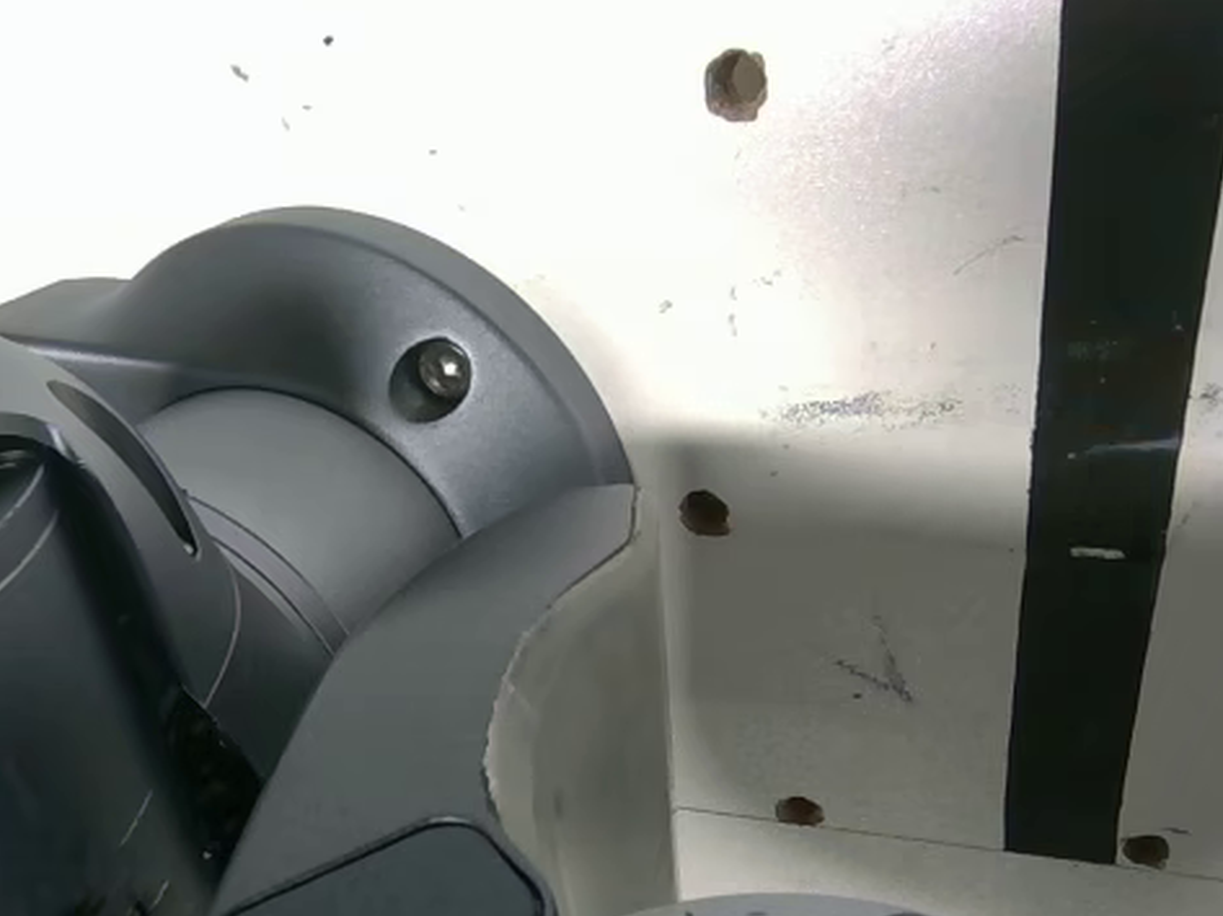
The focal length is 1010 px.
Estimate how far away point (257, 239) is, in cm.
15.5
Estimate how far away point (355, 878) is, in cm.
7.2
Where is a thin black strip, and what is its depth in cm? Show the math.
Location: (1120, 410)
Edge pixels: (1037, 398), (1185, 418)
Apparent size = √((1185 - 1037)² + (418 - 398)²) = 149 px
Actual size ≈ 2.0 cm
Distance = focal length × actual size / apparent size = 1010 × 2.0 / 149 = 13.6 cm
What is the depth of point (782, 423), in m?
0.160
